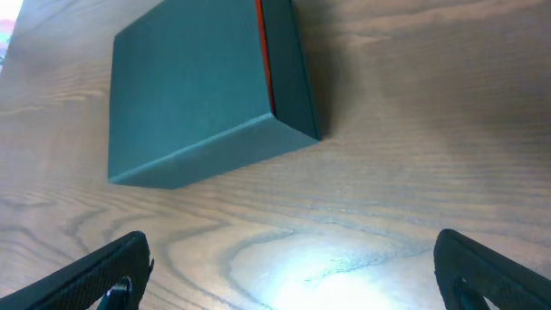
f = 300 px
How far is the box at pixel 212,104 displaced vertically from the end effector's aim, in the end effector frame?
Nudge it 0.4 centimeters up.
what's the forward distance to the box at pixel 212,104 from the fingertips along the gripper's pointing direction
About 15.3 centimeters, forward only.
gripper has to go right for the box at pixel 212,104? Return a boolean.
False
